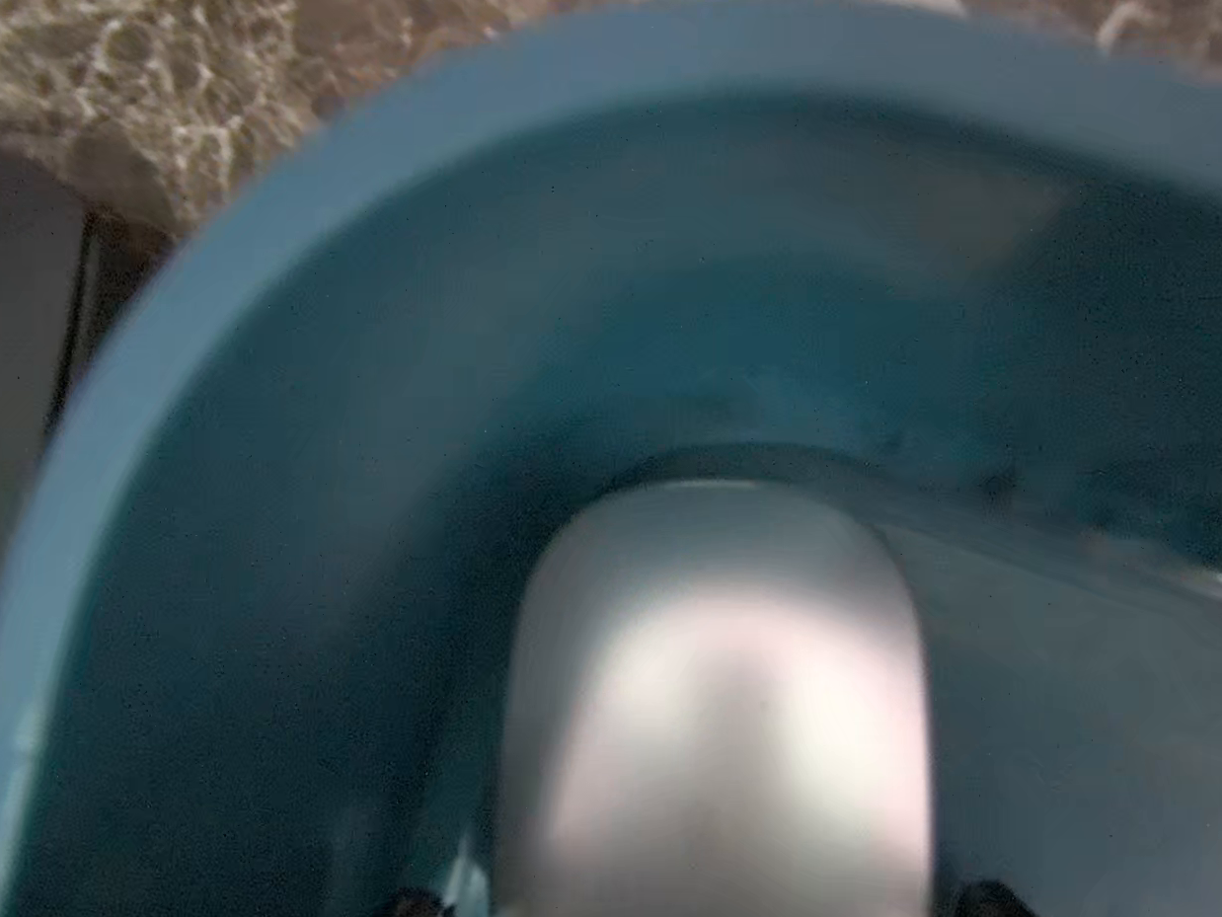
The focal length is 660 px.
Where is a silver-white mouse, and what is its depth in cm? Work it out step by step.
Location: (713, 713)
Opposite edges: (494, 811), (933, 811)
Size in the image = 933 - 494 = 439 px
Real size ≈ 5.2 cm
Depth = focal length * real size / size in the image = 660 * 5.2 / 439 = 7.8 cm
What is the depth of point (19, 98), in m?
0.11
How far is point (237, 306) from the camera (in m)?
0.04
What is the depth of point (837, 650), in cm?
7.9
